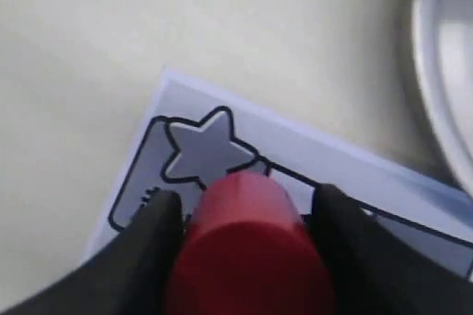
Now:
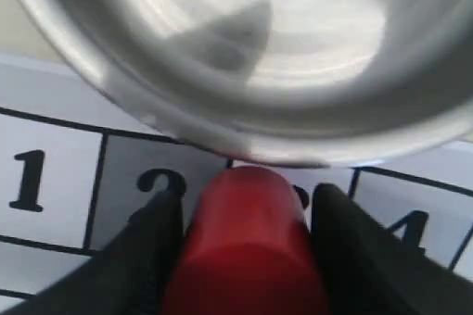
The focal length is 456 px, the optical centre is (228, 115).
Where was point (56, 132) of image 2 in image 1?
hidden
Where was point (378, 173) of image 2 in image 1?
out of view
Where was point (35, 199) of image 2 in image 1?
hidden
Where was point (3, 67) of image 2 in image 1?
[308, 140]
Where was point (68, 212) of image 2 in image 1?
hidden
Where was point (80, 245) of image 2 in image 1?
hidden
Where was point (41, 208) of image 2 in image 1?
hidden
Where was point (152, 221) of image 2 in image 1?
on the gripper
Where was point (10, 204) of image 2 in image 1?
hidden
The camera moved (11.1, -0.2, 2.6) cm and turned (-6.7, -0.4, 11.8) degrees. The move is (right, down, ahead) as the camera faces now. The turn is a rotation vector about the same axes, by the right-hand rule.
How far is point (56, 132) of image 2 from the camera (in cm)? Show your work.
In image 1: hidden, so can't triangulate
Depth by eye ≈ 16.3 cm
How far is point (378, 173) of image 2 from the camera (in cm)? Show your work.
In image 1: out of view, so can't triangulate
Depth by eye ≈ 16.8 cm
